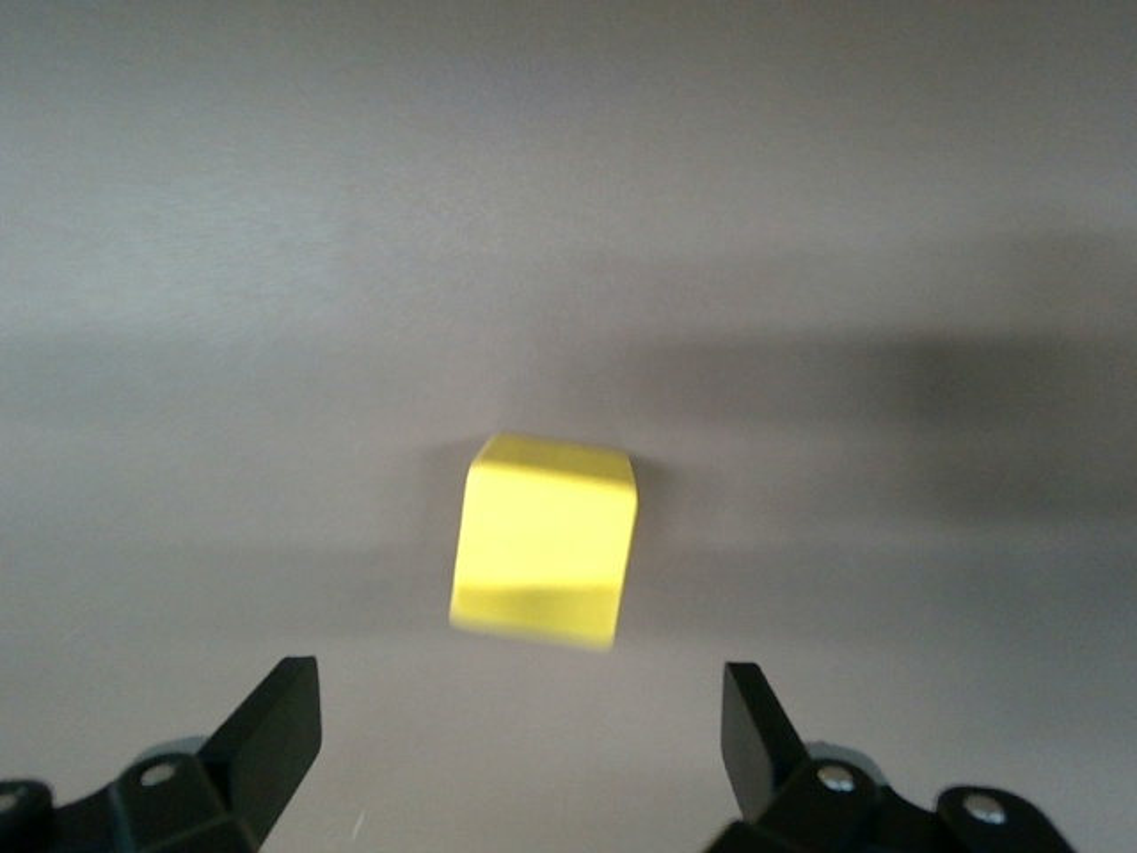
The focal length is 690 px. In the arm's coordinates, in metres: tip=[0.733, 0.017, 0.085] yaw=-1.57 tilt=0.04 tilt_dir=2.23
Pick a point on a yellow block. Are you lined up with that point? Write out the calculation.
Yellow block: pixel (551, 505)
Where the gripper would land: (538, 618)
Offset right in the image ≈ 0.005 m
Offset up in the image ≈ 0.034 m
Image right, in the arm's axes = (cos(yaw), sin(yaw)) = (cos(-1.57), sin(-1.57)) = (0.001, -1.000)
Image up, in the arm's axes = (-sin(yaw), cos(yaw)) = (1.000, 0.001)
Move = offset right × image right + offset up × image up = 0.005 × (0.001, -1.000) + 0.034 × (1.000, 0.001) = (0.034, -0.005) m
Target = tip + move = (0.733, 0.017) + (0.034, -0.005) = (0.767, 0.012) m
Length of the move = √(0.034² + (-0.005)²) = 0.034 m
Lined up (within 0.02 m)? 0.034 ≥ 0.02, so no
